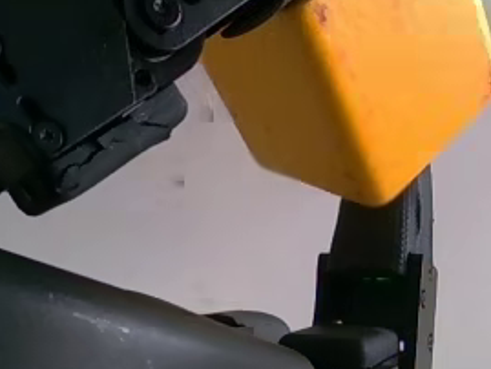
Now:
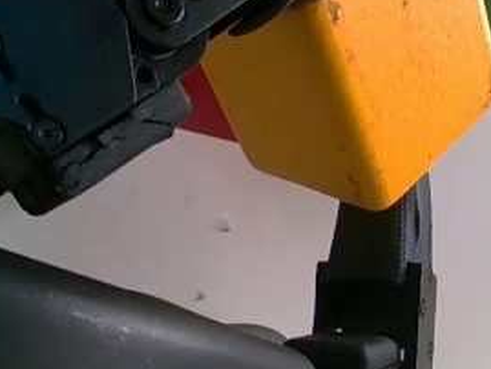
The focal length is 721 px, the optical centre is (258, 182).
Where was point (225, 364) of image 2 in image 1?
on the gripper
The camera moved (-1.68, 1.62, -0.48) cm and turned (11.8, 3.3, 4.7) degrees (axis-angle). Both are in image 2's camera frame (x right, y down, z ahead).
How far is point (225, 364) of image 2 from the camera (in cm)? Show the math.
In image 1: it moves with the camera, so can't triangulate
Estimated depth ~ 8.1 cm
